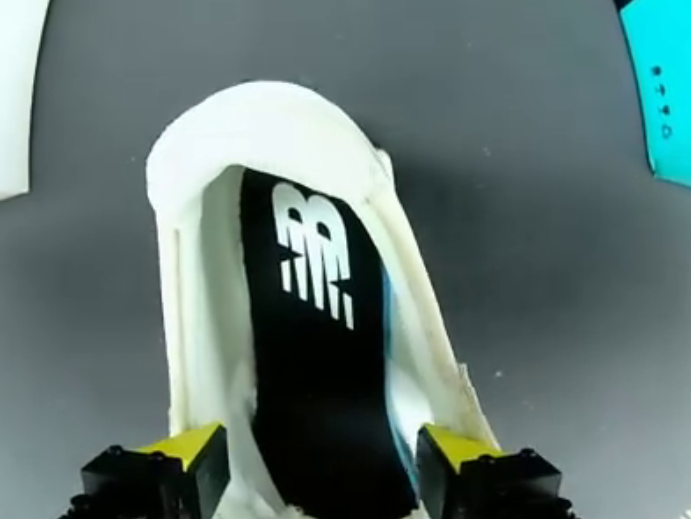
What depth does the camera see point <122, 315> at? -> 183 millimetres
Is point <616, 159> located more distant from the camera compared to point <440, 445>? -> Yes
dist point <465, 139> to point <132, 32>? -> 200 millimetres
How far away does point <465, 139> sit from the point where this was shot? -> 182 millimetres
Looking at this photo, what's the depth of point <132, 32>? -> 164 millimetres
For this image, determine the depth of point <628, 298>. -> 199 millimetres
